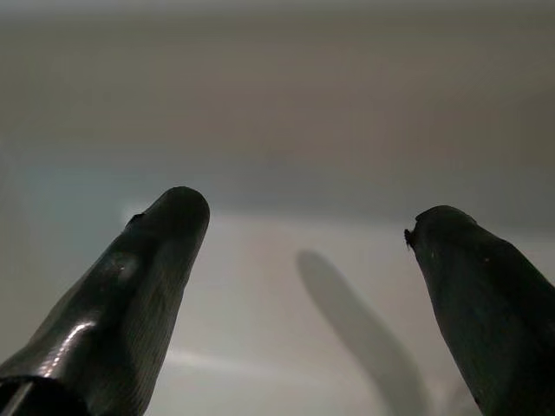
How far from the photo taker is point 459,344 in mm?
76

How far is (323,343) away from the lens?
0.597 ft

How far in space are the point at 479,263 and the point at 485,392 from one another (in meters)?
0.025

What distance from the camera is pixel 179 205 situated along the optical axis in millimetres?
89

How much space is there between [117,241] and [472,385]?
3.11 inches

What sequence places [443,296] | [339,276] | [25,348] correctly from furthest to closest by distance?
[339,276] > [443,296] > [25,348]

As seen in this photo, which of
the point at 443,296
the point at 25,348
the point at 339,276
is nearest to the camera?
the point at 25,348

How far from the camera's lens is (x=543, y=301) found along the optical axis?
60mm

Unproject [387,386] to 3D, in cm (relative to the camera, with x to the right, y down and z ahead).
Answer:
(5.4, 9.1, 17.0)

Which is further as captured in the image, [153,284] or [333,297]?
[333,297]

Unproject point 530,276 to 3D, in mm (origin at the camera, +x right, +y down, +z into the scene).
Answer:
(46, 14, 64)

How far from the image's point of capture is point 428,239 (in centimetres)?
9.0

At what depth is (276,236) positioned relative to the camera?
15.5 centimetres

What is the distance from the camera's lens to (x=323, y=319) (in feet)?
0.573

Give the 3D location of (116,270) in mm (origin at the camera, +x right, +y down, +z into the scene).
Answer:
(-28, 12, 61)

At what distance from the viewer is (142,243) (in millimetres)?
68

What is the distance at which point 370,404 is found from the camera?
16.8cm

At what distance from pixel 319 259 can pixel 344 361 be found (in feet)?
0.211

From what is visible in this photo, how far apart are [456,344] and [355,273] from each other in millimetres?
78

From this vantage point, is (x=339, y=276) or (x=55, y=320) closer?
(x=55, y=320)

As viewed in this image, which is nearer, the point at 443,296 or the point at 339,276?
the point at 443,296
